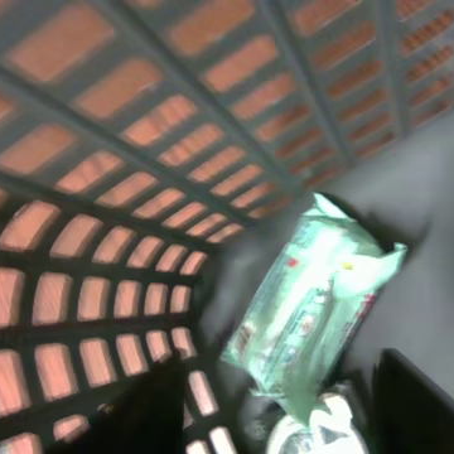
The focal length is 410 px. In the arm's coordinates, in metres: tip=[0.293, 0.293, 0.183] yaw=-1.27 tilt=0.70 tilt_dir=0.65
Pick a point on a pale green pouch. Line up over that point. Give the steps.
Pale green pouch: at (332, 269)
Going straight down, the gripper lands at: (347, 335)
Gap right in the picture ≈ -0.005 m
Gap up in the picture ≈ 0.036 m
Picture right, in the arm's axes = (cos(yaw), sin(yaw)) = (cos(-1.27), sin(-1.27)) = (0.296, -0.955)
Picture up, in the arm's axes = (-sin(yaw), cos(yaw)) = (0.955, 0.296)
Move = gap right · picture right + gap up · picture up = -0.005 · (0.296, -0.955) + 0.036 · (0.955, 0.296) = (0.033, 0.015) m
New position = tip + move = (0.293, 0.293) + (0.033, 0.015) = (0.326, 0.308) m
Distance to move = √(0.033² + 0.015²) = 0.036 m
Lined up already (within 0.02 m)? 0.036 ≥ 0.02, so no
